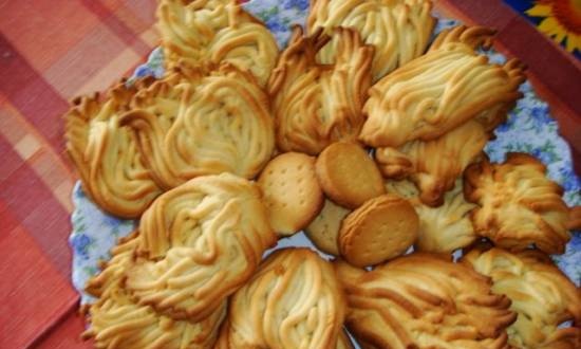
the spot at pixel column 426, row 299 depth	60 cm.
camera range to the round cookie at pixel column 291, row 191	63 cm.
the swirled cookie at pixel column 441, row 92 z-depth	64 cm.
distance from camera to the spot at pixel column 447, row 289	61 cm.
sensor-to-spot at pixel column 249, row 298 distance	61 cm.
